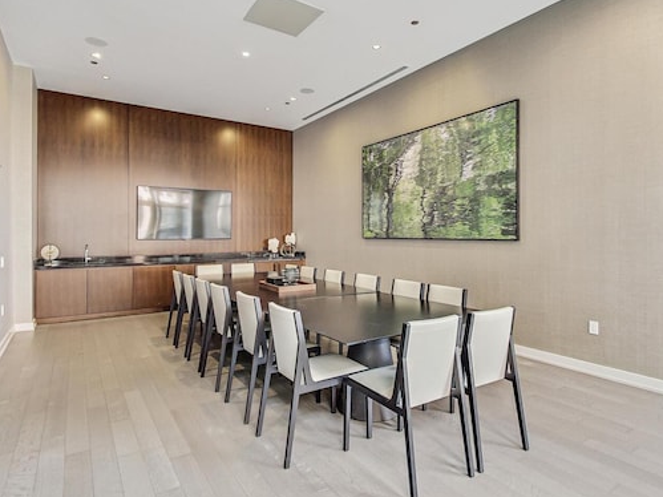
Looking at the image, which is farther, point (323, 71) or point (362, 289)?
point (323, 71)

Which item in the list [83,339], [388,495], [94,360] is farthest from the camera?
[83,339]

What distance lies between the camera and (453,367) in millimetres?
2209

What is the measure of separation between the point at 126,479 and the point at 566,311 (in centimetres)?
374

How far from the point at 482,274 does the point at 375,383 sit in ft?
8.94

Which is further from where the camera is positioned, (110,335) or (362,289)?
(110,335)

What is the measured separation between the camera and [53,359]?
166 inches

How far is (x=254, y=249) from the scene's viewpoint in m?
7.94

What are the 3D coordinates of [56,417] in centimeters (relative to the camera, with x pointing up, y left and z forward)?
(-117, 191, 290)

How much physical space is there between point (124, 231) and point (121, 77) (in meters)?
2.41

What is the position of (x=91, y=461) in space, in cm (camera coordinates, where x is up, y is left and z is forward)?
(-119, 135, 235)

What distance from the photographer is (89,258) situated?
249 inches

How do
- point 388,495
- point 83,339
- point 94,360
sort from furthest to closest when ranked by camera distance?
point 83,339 > point 94,360 > point 388,495

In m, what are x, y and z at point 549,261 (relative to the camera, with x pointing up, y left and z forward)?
(-0.12, -2.15, 3.96)

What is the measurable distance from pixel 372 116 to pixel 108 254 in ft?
15.5

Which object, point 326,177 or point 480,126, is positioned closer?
point 480,126

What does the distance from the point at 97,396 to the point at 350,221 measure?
443 centimetres

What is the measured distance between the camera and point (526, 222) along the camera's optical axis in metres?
4.12

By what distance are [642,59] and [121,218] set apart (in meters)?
6.93

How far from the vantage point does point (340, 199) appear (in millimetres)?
7009

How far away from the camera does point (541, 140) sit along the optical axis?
4.00m

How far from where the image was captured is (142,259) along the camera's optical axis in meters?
6.58

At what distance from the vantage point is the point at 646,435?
258cm
